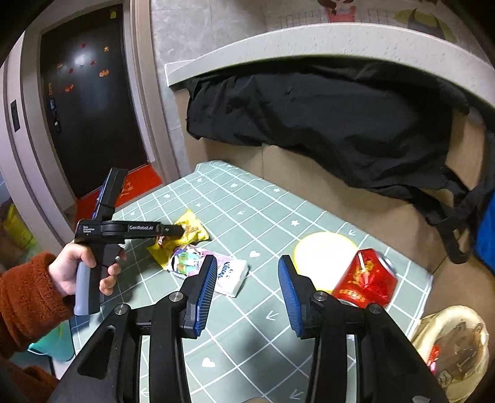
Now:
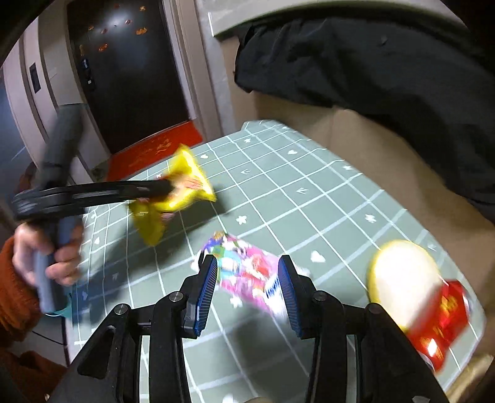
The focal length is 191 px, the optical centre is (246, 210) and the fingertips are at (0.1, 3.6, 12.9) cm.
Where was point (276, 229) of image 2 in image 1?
[224, 240]
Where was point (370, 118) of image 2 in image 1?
[288, 149]
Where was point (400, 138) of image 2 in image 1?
[311, 159]
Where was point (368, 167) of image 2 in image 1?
[294, 186]
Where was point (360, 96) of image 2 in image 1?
[279, 133]
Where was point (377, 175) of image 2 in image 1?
[301, 191]
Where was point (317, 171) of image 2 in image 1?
[253, 196]
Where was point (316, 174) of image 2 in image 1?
[252, 199]
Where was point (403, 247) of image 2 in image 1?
[321, 236]
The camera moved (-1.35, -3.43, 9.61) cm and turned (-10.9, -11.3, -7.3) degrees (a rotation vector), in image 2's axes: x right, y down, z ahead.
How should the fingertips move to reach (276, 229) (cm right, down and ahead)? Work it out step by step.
In image 1: (224, 240)
Lens distortion: small
Corrected for the turn = (224, 240) rotated by (10.9, 11.3, 7.3) degrees = (261, 203)
Parallax in y = 203 − 229 = -26 px
Pixels from centre = 203 − 210 = -7 px
Depth = (focal length × move down − pixels from centre × move ahead) ÷ parallax = (191 × (-3.43) − (-7) × 9.61) ÷ (-26) = (-655.13 − (-67.27)) ÷ (-26) = -587.86 ÷ (-26) = 22.6 cm
Right of the camera = (x − centre x) × depth ÷ focal length = (276 − 246) × 22.6 ÷ 191 = 3.5 cm
Down from the camera = (y − centre y) × depth ÷ focal length = (229 − 210) × 22.6 ÷ 191 = 2.2 cm
From the fingertips = (right, down, depth) − fingertips = (3.5, 2.2, 22.6) − (0.1, 3.6, 12.9) = (3.4, -1.4, 9.7) cm
Between the fingers? no
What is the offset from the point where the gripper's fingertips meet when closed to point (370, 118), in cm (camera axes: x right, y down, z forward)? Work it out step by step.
In image 1: (288, 149)
Lens distortion: too large to triangulate
Estimated depth ≈ 21.5 cm
Right of the camera ≈ 18.4 cm
Down from the camera ≈ -13.6 cm
From the fingertips = (right, down, depth) − fingertips = (18.4, -13.6, 21.5) − (0.1, 3.6, 12.9) = (18.3, -17.2, 8.6) cm
Between the fingers? no
